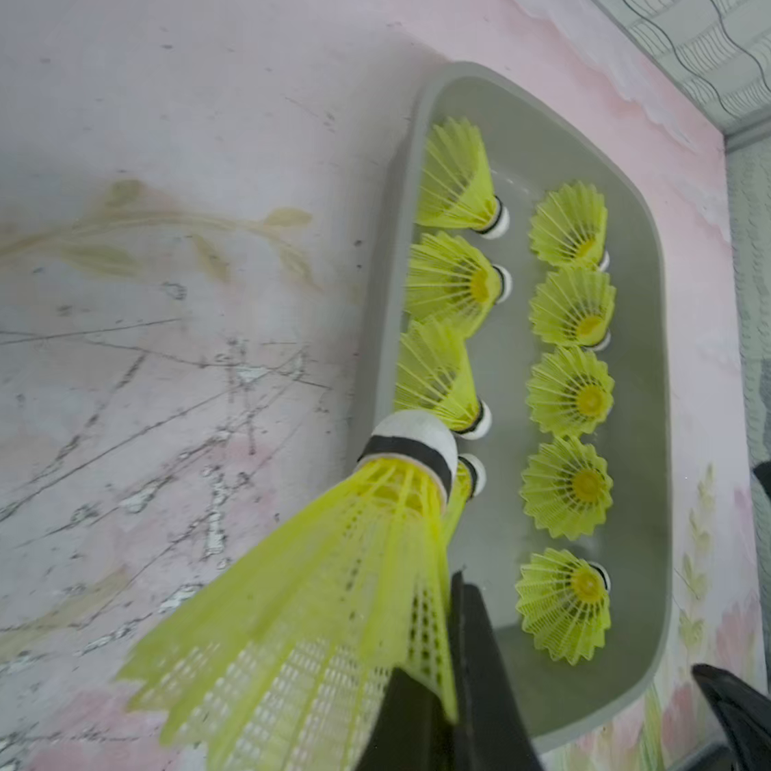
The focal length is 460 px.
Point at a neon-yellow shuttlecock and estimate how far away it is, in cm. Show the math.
Pixel: (562, 585)
Endpoints: (517, 606), (608, 605)
Size in the image = sqrt((608 - 517)**2 + (606 - 605)**2) = 91 px
Actual size ~ 6.1 cm
Distance from the camera = focal length * actual size / size in the image = 460 * 6.1 / 91 = 30.8 cm
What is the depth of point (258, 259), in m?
0.242
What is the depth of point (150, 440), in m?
0.204
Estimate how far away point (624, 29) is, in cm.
56.4
